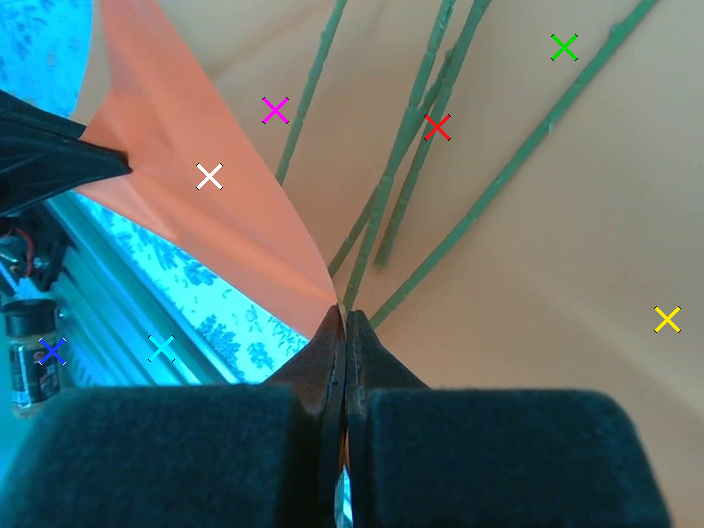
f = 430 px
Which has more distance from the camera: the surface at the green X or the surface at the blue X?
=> The surface at the blue X
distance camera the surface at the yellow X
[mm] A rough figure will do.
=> About 171 mm
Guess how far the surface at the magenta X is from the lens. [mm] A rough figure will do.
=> About 260 mm
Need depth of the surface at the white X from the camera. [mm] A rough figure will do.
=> About 193 mm
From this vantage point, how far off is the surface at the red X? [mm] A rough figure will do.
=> About 211 mm
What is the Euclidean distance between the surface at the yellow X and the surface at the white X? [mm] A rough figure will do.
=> About 201 mm
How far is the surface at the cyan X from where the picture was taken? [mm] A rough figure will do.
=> About 342 mm
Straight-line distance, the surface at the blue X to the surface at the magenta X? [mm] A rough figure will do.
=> About 324 mm
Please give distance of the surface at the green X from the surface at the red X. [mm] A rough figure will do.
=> About 62 mm
